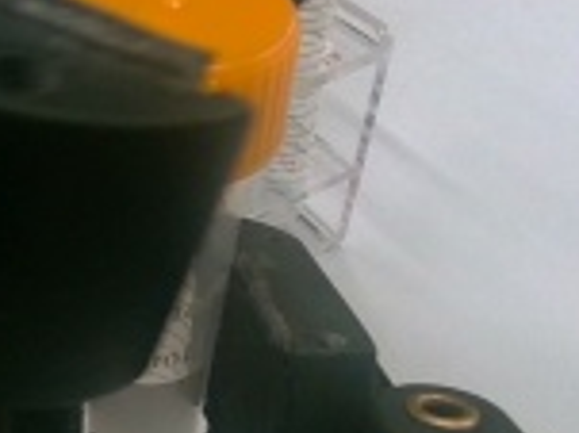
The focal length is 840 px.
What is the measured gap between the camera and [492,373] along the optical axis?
23.9 centimetres

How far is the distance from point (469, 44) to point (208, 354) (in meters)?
0.29

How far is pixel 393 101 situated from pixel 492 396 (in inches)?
4.97

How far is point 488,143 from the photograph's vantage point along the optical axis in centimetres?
31.0

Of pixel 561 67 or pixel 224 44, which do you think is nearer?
pixel 224 44

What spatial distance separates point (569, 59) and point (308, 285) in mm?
287

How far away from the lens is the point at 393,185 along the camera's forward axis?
289 mm

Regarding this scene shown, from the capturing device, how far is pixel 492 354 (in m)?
0.24

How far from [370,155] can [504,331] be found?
7.9 cm

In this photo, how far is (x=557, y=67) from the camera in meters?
0.35

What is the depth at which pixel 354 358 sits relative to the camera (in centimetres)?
7.8

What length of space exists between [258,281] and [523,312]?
183 millimetres

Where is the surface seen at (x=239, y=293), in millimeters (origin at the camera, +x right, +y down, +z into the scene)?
(-5, 8, 86)

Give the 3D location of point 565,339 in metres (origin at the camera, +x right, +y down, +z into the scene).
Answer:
(0.073, 0.034, 0.250)

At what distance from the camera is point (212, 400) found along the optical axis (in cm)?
9.2

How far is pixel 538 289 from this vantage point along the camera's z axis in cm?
26.3

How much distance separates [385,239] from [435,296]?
25mm

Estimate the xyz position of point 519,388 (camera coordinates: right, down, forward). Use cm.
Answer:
(5.9, 4.6, 23.6)

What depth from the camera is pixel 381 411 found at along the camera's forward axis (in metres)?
0.08
